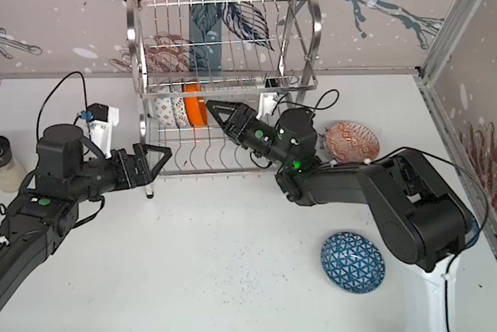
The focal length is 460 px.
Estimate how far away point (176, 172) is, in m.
0.99
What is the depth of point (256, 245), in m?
0.93
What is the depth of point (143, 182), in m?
0.72
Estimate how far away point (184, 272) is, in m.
0.89
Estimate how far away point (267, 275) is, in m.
0.89
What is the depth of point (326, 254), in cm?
88.2
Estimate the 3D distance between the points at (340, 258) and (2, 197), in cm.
72.1
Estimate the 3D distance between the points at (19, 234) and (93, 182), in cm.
16.4
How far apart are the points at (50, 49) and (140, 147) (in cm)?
62.5
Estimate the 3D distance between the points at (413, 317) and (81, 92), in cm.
58.3
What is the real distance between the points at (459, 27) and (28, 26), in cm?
109.1
